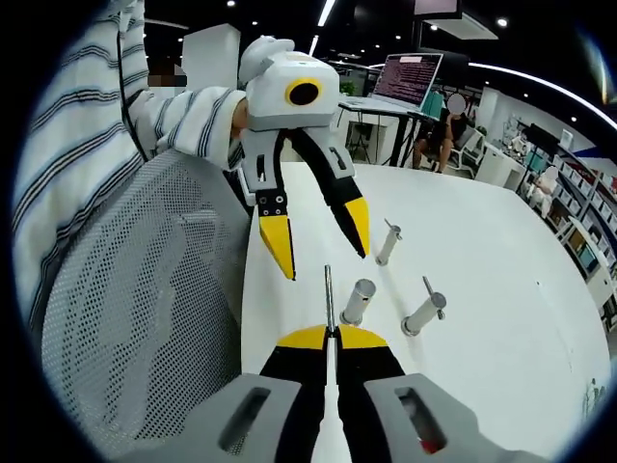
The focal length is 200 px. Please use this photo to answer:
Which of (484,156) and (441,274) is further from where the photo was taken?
(484,156)

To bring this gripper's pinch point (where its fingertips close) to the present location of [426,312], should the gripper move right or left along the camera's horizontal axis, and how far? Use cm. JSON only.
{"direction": "right", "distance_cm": 9.8}

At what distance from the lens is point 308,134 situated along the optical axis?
166 millimetres

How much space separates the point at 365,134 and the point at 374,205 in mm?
2285

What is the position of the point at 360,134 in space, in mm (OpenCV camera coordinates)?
(478, -1253, 2275)

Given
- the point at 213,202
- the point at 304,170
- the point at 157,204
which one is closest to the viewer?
the point at 157,204

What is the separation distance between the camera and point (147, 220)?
15.5cm

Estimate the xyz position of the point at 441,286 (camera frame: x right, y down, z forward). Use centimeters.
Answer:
(17.2, 7.3, 25.3)

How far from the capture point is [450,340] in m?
0.192

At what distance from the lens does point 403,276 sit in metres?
0.264

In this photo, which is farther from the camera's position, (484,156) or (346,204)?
(484,156)

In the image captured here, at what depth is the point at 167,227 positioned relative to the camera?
17.8cm

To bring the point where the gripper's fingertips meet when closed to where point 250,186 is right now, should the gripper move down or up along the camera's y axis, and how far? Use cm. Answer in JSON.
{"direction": "up", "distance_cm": 9.9}

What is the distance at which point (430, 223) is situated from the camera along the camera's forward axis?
0.366 m

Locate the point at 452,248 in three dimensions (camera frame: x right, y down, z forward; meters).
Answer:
(0.238, 0.022, 0.317)

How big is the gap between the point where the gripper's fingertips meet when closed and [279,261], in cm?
5.8

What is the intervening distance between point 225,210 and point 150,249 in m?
0.139

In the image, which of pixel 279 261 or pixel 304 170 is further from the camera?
pixel 304 170

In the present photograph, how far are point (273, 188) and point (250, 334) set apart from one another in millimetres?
149

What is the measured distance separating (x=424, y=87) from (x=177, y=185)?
691mm

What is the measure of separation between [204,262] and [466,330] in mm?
346

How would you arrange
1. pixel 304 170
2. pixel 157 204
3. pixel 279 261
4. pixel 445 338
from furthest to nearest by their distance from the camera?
pixel 304 170 → pixel 445 338 → pixel 157 204 → pixel 279 261

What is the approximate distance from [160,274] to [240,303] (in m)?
0.127

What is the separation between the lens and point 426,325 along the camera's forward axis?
20.8 centimetres

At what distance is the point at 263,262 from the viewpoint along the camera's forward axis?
263 millimetres

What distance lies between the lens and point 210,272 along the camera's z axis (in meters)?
0.224

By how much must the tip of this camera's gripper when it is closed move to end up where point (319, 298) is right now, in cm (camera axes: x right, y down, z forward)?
(-0.6, 1.1, 10.6)
